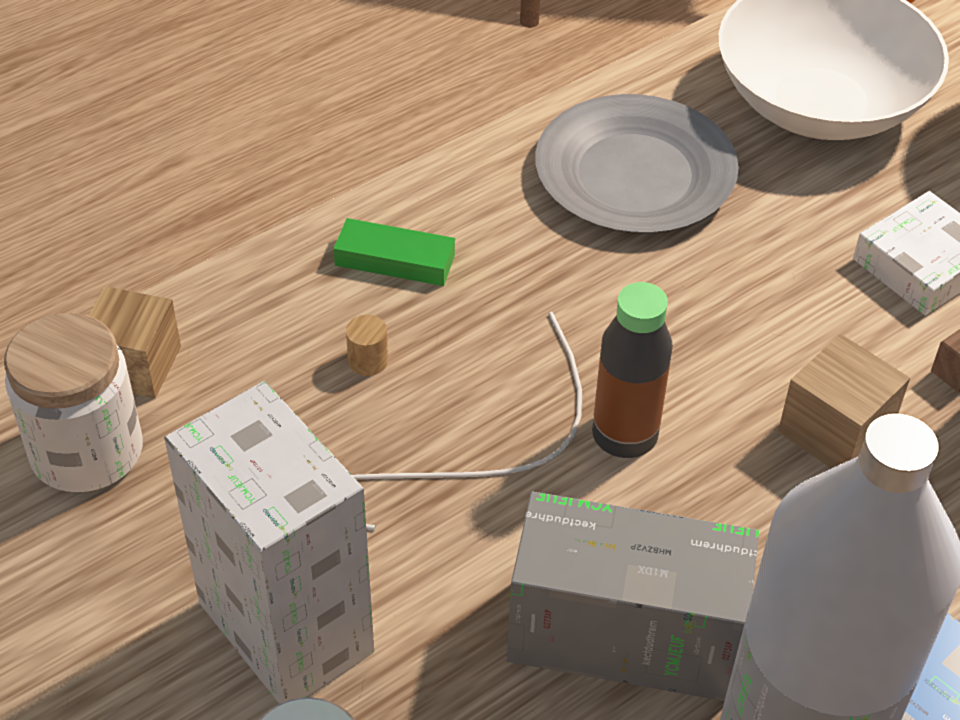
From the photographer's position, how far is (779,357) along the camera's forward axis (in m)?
1.133

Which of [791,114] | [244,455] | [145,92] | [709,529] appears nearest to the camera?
[244,455]

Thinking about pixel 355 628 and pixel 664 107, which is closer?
pixel 355 628

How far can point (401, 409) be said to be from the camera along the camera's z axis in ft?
3.603

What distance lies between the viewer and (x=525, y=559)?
91.8 cm

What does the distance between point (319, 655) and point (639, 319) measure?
0.894 feet

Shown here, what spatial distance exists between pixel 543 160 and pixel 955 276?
0.312 m

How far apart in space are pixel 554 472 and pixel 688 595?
184 millimetres

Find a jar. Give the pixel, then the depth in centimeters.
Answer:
(73, 402), 98.2 centimeters

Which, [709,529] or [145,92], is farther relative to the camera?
[145,92]

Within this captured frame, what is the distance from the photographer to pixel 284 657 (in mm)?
910

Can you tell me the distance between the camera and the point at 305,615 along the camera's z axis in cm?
89.6

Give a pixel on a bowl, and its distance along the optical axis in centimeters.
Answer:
[833,63], 133.3 centimeters

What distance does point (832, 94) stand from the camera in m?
1.310

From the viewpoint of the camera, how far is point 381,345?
1.100 meters

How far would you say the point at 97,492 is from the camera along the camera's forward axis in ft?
3.445

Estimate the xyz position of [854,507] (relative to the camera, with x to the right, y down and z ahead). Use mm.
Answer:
(162, 64, 708)

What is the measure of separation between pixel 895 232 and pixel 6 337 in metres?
1.178

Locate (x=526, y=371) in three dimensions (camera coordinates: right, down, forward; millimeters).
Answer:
(32, 8, 1122)
